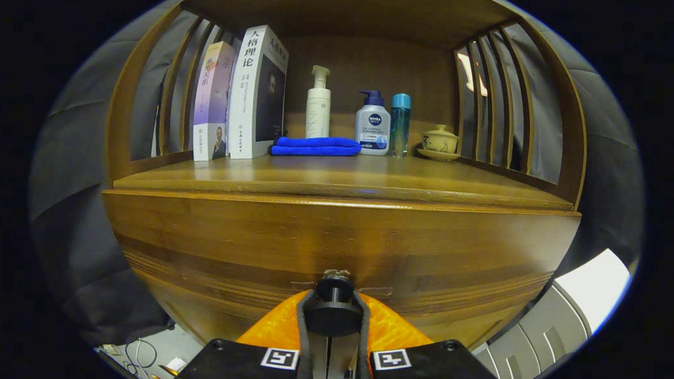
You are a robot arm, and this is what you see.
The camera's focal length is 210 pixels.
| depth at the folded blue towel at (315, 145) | 12.3 inches. |
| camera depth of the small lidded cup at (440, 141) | 14.4 inches. |
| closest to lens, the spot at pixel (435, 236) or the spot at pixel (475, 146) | The spot at pixel (435, 236). |
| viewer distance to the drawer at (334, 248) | 5.3 inches. |
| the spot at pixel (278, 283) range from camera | 5.7 inches. |
